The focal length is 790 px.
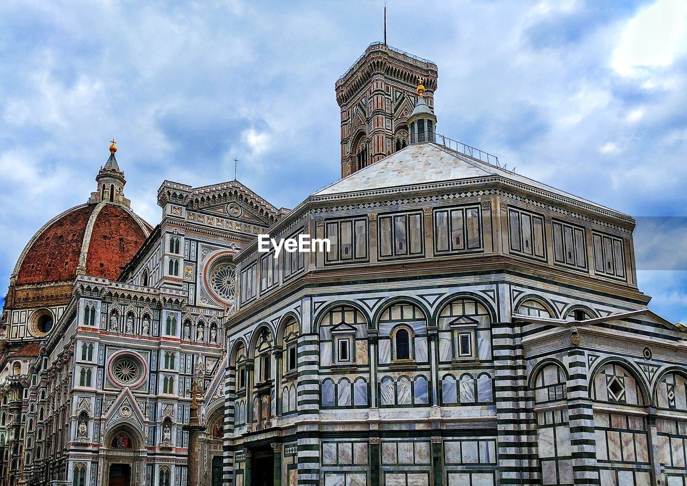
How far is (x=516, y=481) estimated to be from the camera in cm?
2730

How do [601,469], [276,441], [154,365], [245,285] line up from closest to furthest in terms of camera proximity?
1. [601,469]
2. [276,441]
3. [245,285]
4. [154,365]

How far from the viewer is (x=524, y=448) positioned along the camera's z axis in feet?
90.6

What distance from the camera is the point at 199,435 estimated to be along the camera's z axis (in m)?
52.5

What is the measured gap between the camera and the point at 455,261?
30469mm

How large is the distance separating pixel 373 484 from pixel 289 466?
361 cm

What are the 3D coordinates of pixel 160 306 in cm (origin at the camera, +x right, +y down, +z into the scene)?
(-1338, 464, 5797)

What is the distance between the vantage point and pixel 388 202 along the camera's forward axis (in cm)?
3241

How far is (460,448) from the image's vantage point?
28312mm

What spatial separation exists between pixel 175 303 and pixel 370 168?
26.7 meters

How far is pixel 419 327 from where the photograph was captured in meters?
30.0

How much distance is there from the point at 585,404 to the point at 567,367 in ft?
4.47

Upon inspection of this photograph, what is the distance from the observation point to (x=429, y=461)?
93.3ft

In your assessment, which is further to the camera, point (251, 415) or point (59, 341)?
point (59, 341)

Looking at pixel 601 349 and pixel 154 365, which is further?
pixel 154 365

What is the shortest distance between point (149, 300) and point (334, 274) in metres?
29.5

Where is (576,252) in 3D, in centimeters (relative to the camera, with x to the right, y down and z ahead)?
(957, 39, 3266)

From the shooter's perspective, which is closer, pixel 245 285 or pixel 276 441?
pixel 276 441

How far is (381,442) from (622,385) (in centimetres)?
878

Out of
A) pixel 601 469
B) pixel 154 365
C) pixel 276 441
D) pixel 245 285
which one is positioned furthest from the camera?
pixel 154 365

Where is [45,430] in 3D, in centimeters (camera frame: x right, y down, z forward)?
(-2415, 1522, 6444)

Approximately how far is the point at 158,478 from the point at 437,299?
31356 millimetres

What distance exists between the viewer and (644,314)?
28.8m
